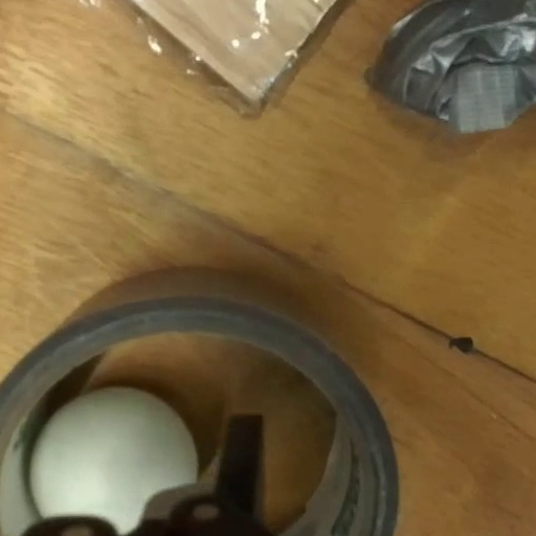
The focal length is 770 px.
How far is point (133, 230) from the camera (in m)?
0.20
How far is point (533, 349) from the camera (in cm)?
21.4
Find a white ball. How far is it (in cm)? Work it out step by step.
Position in the image: (108, 450)
Endpoints: (38, 511), (173, 410)
Size in the image = sqrt((173 - 38)^2 + (511 - 410)^2) = 169 px
Real size: about 3.9 cm
Distance from the camera = focal length * real size / size in the image = 770 * 3.9 / 169 = 17.8 cm
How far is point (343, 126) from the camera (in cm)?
19.6
